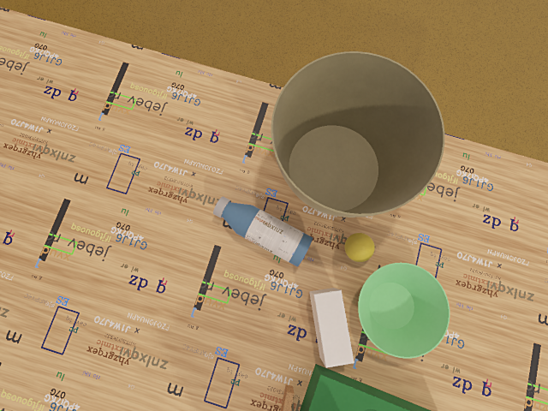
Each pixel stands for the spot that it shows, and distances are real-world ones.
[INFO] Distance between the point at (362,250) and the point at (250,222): 16.2 centimeters
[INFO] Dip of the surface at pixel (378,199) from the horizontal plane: 77 deg
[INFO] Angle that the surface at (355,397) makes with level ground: 0 deg
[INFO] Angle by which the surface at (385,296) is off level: 0 deg
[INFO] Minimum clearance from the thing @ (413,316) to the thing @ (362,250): 2.3 centimeters
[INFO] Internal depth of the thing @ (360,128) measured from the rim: 14.6 centimeters
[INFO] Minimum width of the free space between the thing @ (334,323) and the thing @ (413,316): 1.8 centimeters
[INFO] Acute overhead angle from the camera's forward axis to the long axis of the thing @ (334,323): 12 deg
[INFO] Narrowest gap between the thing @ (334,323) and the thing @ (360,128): 9.9 centimeters
